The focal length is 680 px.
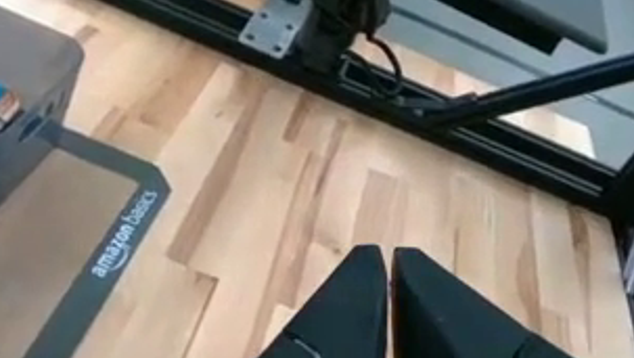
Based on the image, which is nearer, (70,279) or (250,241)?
(70,279)

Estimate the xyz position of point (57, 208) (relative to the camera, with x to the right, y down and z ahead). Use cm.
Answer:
(-18.5, 2.1, 48.7)

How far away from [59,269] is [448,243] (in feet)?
1.07

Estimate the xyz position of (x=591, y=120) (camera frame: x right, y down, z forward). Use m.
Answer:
(1.108, -0.237, 2.715)

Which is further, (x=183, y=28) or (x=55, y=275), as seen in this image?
(x=183, y=28)

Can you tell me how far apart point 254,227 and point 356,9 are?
0.855 feet

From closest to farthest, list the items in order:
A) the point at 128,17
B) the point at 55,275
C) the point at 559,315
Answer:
the point at 55,275
the point at 559,315
the point at 128,17

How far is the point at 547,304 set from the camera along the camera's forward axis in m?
0.60

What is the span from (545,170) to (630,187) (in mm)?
89

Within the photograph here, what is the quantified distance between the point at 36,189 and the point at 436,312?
46.4 centimetres

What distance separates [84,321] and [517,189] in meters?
0.46

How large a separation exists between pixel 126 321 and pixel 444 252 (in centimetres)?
28.4

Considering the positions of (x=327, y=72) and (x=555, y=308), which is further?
(x=327, y=72)

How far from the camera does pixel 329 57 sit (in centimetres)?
70.5

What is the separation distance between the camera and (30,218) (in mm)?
472

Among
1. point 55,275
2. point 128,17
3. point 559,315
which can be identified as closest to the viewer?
point 55,275

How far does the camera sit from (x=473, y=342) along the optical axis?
7.2cm

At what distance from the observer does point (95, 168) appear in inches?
20.74

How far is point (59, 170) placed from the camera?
51.2cm

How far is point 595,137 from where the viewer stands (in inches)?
102.98

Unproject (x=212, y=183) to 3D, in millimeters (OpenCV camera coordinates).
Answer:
(-86, 3, 560)

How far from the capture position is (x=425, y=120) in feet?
2.31

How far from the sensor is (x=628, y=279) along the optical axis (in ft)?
2.15
